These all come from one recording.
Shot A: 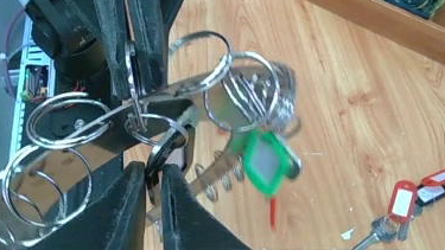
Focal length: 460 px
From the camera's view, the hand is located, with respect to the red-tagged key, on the left.
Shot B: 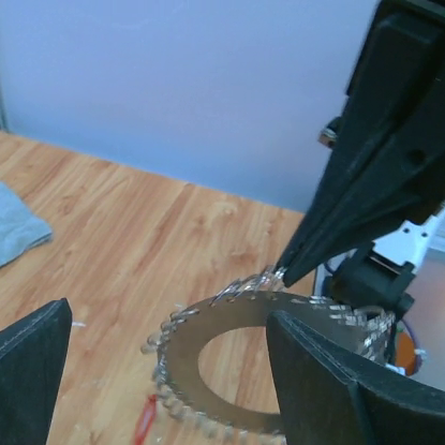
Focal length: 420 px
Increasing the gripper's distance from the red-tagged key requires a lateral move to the right.
